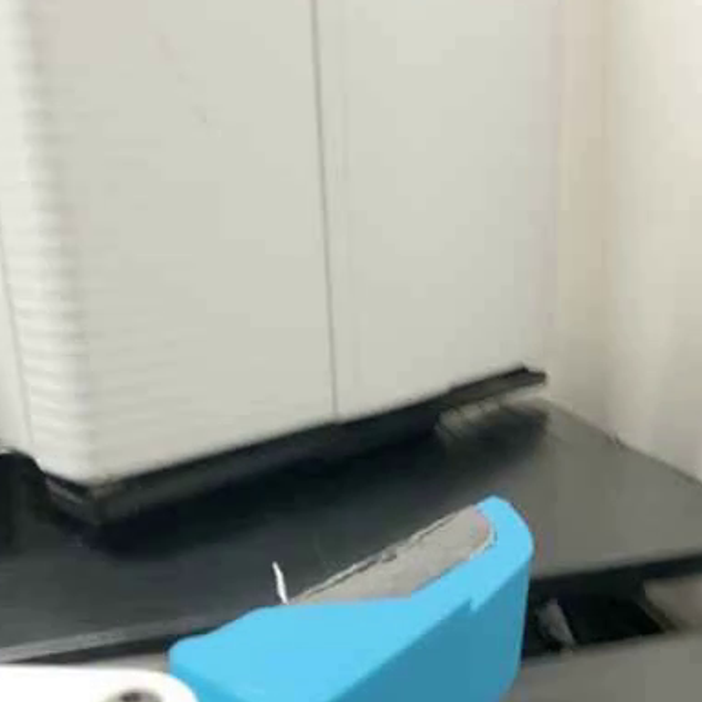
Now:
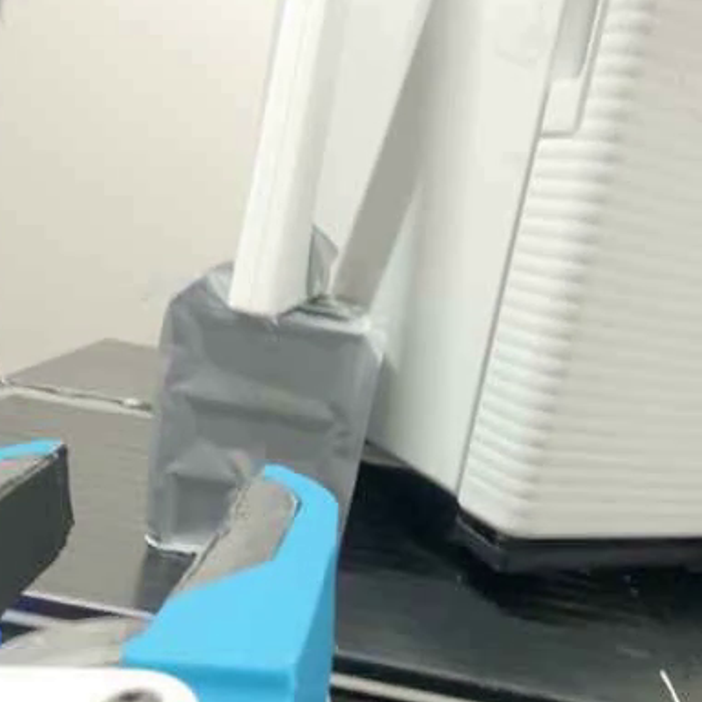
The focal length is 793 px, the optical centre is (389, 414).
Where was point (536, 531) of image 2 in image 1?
[116, 469]
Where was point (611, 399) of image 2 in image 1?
[152, 310]
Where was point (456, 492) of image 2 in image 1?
[33, 455]
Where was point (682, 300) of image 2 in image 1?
[195, 188]
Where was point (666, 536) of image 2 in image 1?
[280, 434]
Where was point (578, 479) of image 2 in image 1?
[147, 403]
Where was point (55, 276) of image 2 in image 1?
out of view
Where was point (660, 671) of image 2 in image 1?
[278, 568]
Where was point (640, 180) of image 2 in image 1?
[85, 63]
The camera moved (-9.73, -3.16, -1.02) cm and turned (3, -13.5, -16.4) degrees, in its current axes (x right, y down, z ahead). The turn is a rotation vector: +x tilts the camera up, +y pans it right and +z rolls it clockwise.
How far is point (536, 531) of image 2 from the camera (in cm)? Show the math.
Same point in image 1: (116, 469)
Lens distortion: small
Without the rotation = (116, 469) rotated by (-3, 13.5, 16.4) degrees = (300, 457)
Disparity in x = 300 - 536 = -236 px
Pixels from centre = 300 - 389 = -89 px
Depth = (focal length * move right - pixels from centre * move ahead) / disparity = (793 * (-9.73) - (-89) * (-1.02)) / (-236) = (-7715.89 - 90.78) / (-236) = -7806.67 / (-236) = 33.1 cm
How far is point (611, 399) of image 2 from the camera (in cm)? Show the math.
Same point in image 1: (152, 310)
Lens distortion: small
Without the rotation = (152, 310) rotated by (-3, 13.5, 16.4) degrees = (375, 321)
Disparity in x = 375 - 611 = -236 px
Pixels from centre = 375 - 389 = -14 px
Depth = (focal length * move right - pixels from centre * move ahead) / disparity = (793 * (-9.73) - (-14) * (-1.02)) / (-236) = (-7715.89 - 14.28) / (-236) = -7730.17 / (-236) = 32.8 cm
